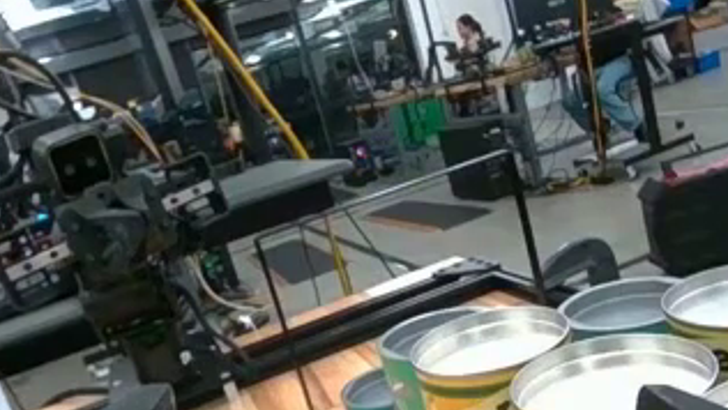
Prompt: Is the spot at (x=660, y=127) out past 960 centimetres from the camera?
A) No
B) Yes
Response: A

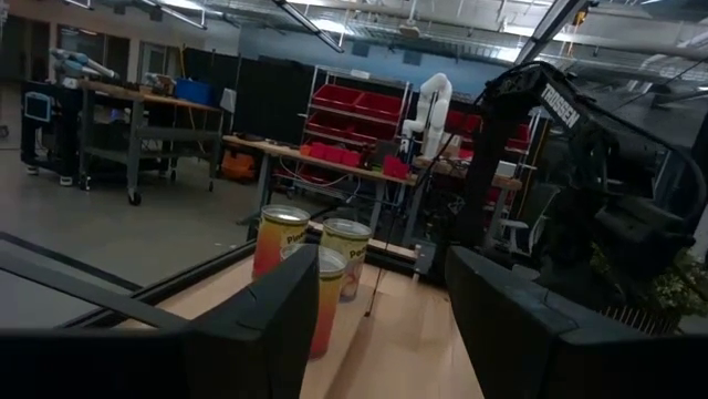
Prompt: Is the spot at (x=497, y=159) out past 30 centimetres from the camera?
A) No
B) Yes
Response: B

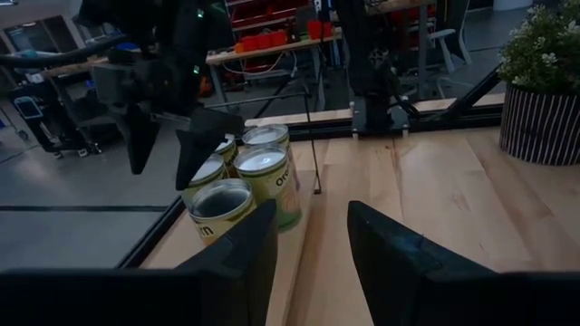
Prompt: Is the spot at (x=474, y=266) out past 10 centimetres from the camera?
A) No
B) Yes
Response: A

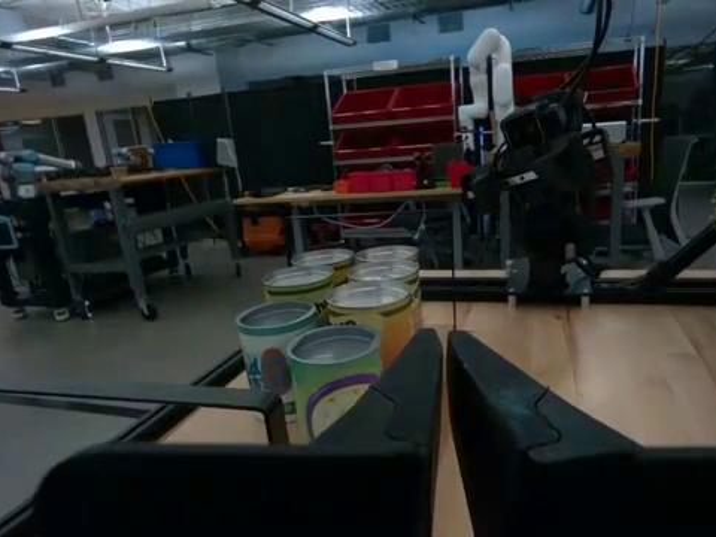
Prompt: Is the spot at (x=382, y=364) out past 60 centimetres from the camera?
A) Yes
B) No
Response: B

